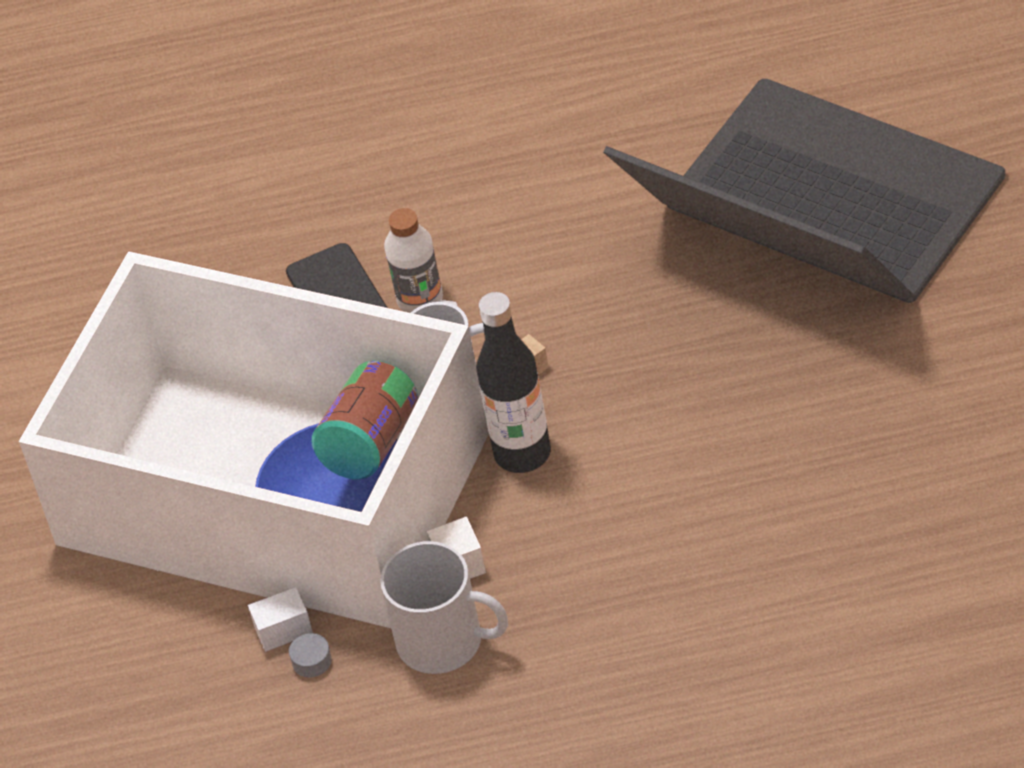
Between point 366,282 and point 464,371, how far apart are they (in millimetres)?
292

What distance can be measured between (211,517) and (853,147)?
2.784ft

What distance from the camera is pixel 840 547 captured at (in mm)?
3709

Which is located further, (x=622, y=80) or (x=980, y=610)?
(x=622, y=80)

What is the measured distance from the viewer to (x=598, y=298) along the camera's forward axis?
3957 millimetres

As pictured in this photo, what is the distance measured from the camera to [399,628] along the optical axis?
11.916 ft

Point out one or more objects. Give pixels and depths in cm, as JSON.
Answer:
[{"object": "mug", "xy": [435, 607], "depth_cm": 359.3}, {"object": "laptop", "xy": [829, 188], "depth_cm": 400.1}]

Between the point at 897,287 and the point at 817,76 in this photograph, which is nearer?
the point at 897,287

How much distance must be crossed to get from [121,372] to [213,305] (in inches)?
4.76

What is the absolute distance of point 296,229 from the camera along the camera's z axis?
4074 mm

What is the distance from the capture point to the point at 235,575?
374.6 centimetres

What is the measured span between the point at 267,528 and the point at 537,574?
281 millimetres

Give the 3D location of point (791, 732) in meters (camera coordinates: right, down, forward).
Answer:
(0.268, 0.334, 3.575)

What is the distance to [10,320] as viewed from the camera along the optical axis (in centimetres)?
403.9

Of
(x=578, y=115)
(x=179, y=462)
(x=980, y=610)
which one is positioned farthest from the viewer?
(x=578, y=115)

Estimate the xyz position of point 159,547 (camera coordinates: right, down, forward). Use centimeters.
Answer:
(-35.5, 16.5, 375.9)

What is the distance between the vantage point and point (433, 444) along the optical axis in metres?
3.71

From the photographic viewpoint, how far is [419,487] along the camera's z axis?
145.41 inches
